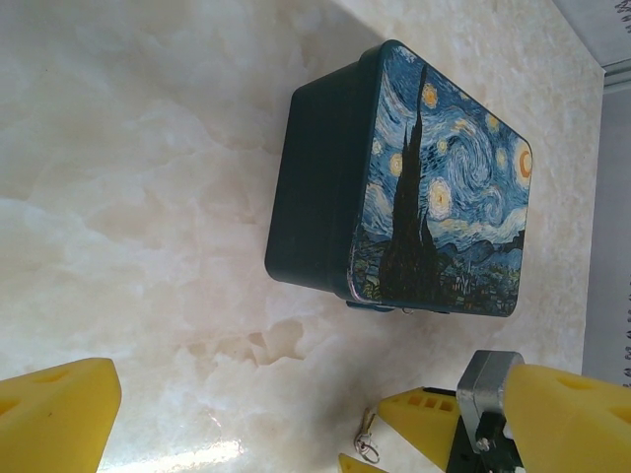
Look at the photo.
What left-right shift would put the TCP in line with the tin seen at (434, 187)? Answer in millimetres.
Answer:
66 millimetres to the right.
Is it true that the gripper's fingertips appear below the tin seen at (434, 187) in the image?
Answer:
Yes.
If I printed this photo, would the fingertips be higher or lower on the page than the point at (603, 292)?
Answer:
In the photo, the fingertips appear lower than the point at (603, 292).
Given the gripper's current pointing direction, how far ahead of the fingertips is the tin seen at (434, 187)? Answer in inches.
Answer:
Looks like 5.2 inches.
